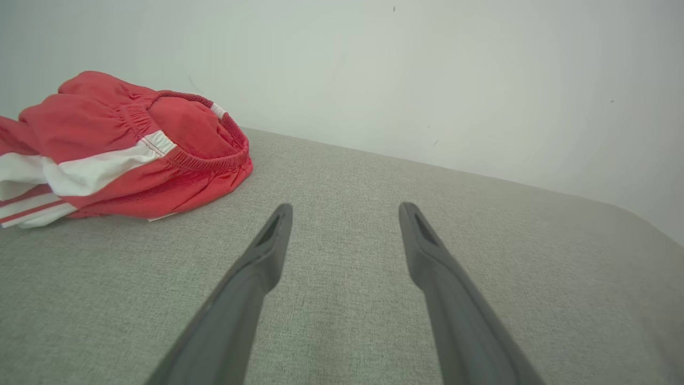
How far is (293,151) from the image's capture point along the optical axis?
406 millimetres

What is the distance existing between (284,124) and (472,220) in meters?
0.474

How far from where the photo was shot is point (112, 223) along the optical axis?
225mm

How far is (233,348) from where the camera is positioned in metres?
0.062

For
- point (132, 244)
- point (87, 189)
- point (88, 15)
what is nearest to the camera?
point (87, 189)

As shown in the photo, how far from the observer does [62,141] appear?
187 mm

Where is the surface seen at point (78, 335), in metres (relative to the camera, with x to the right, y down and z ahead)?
(-0.171, 0.085, 0.157)

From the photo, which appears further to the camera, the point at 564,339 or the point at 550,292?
the point at 550,292

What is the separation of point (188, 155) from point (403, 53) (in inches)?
19.45

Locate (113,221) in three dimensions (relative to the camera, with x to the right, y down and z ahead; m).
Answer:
(-0.207, 0.015, 0.227)

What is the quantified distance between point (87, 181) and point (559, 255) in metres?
0.483

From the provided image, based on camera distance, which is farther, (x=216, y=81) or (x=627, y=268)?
(x=216, y=81)

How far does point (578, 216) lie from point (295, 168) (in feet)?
1.543

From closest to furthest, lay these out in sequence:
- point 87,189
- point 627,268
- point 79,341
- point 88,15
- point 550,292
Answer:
point 79,341
point 87,189
point 550,292
point 627,268
point 88,15

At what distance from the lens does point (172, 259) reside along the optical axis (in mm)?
209

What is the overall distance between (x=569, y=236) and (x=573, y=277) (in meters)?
0.098

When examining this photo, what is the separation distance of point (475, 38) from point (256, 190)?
21.59 inches

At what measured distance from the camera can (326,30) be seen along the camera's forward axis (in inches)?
20.51

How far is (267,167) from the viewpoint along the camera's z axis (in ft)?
1.132

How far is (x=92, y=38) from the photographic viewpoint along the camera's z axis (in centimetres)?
52.2

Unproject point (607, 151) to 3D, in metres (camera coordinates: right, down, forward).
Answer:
(0.697, -0.140, 0.644)

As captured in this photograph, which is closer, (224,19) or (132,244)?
(132,244)

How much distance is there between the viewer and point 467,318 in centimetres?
6.3
